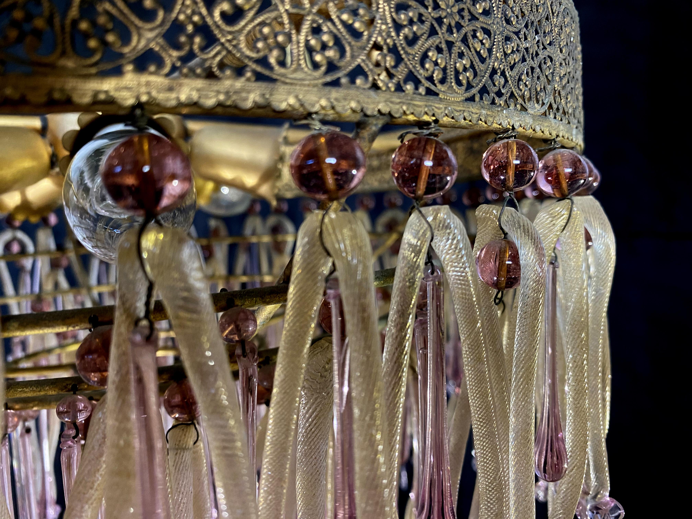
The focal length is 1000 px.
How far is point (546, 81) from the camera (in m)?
0.285
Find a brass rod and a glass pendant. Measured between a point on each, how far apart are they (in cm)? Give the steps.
Brass rod: at (82, 387), depth: about 30.8 cm
Glass pendant: at (550, 405), depth: about 29.5 cm
Offset across the image: about 14.1 cm
Depth offset = 30.8 - 29.5 = 1.3 cm
Straight-line distance = sqrt(offset across the image^2 + depth offset^2) = sqrt(14.1^2 + 1.3^2) = 14.2 cm
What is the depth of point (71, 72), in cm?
22.4
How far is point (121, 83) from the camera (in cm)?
22.6
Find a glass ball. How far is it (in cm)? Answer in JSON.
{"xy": [101, 205], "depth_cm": 31.4}
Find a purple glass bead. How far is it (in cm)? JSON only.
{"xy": [146, 174], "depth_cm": 22.4}
